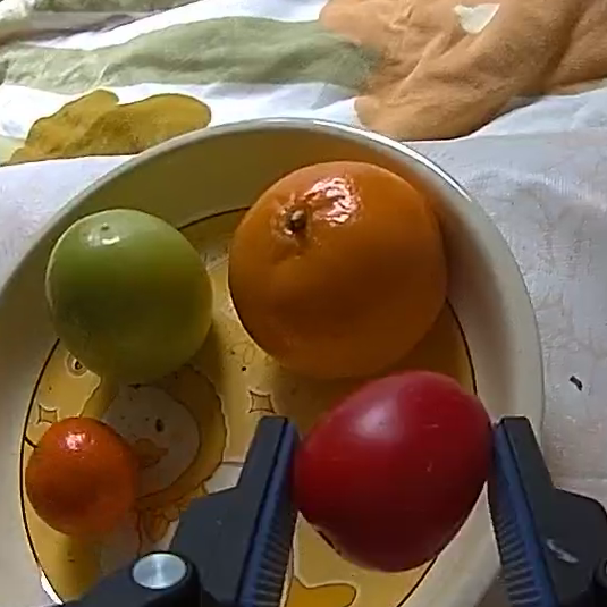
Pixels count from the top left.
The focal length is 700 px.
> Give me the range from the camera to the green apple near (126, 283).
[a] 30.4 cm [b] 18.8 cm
[b]
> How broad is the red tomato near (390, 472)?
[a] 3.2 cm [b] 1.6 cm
[a]
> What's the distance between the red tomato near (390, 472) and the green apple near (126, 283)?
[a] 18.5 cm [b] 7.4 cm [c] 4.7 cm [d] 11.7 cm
[d]
